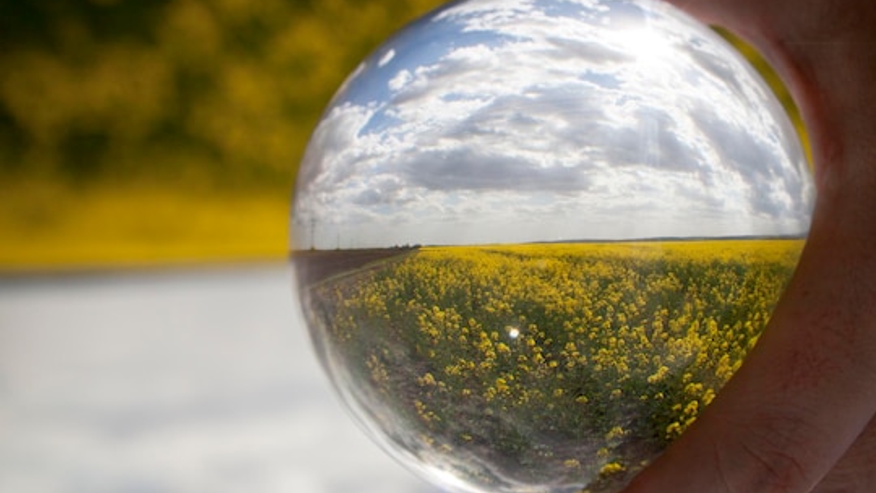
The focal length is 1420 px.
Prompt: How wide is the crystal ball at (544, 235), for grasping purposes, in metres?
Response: 0.080 meters

